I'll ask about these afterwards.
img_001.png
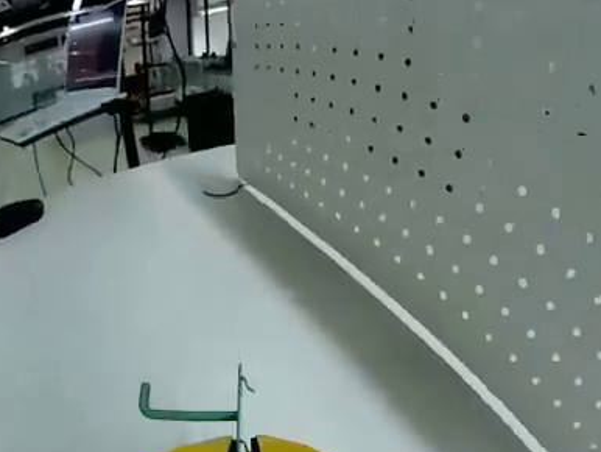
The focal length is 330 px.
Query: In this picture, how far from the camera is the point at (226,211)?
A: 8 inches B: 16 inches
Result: B: 16 inches
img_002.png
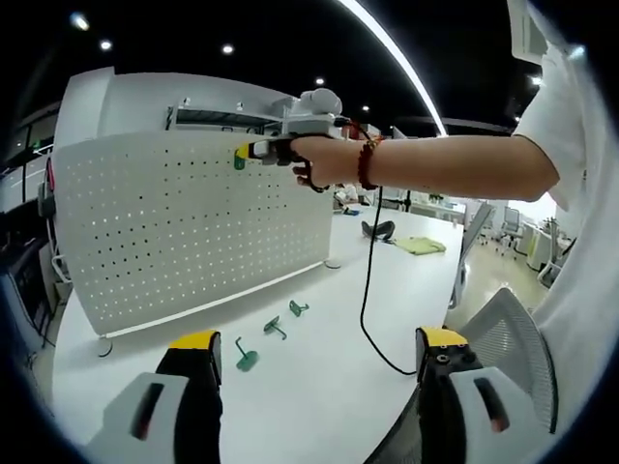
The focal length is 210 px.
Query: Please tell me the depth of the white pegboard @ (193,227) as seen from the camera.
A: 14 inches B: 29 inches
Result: A: 14 inches
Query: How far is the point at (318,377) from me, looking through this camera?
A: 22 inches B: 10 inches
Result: B: 10 inches
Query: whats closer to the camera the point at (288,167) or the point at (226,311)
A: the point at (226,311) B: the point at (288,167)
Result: A: the point at (226,311)
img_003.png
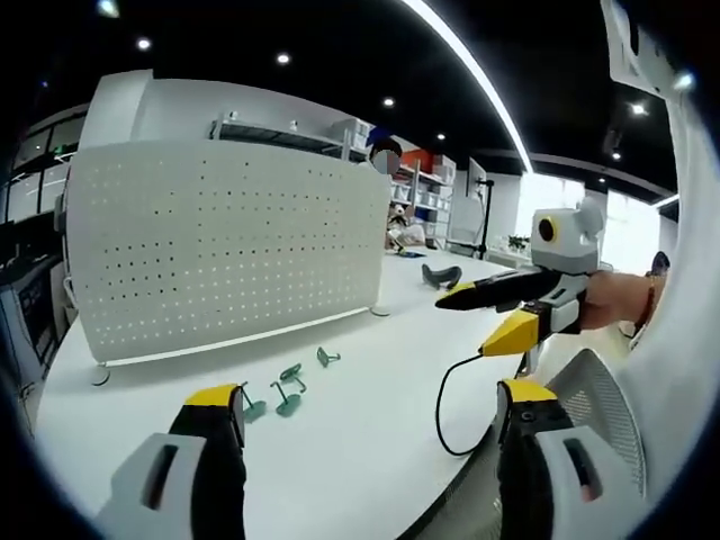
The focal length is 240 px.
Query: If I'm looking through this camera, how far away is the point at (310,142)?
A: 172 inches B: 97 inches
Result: B: 97 inches
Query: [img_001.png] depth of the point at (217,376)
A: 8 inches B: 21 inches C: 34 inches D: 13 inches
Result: A: 8 inches
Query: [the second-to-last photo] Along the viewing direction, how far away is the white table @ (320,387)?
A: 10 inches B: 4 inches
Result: A: 10 inches
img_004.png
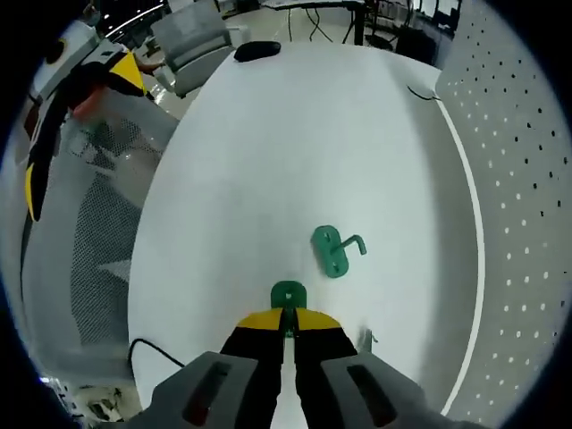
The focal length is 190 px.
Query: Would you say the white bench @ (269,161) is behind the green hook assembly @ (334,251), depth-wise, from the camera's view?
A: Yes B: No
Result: A: Yes
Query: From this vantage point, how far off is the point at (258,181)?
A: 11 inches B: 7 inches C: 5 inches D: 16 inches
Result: B: 7 inches
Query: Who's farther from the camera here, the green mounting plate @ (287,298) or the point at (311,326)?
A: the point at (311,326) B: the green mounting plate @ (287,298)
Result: B: the green mounting plate @ (287,298)
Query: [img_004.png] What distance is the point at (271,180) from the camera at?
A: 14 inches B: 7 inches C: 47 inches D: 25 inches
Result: B: 7 inches
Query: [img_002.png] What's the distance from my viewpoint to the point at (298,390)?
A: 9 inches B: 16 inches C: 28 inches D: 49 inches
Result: A: 9 inches
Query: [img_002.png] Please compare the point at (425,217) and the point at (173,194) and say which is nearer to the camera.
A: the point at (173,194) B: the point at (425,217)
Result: A: the point at (173,194)
